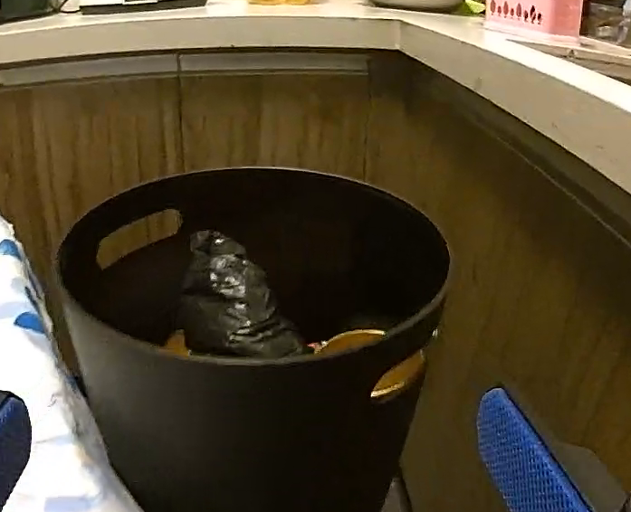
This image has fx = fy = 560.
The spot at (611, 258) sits 0.355 m from the camera.
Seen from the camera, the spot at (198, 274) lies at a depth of 0.295 m.
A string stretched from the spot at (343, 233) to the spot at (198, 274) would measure 0.137 m.
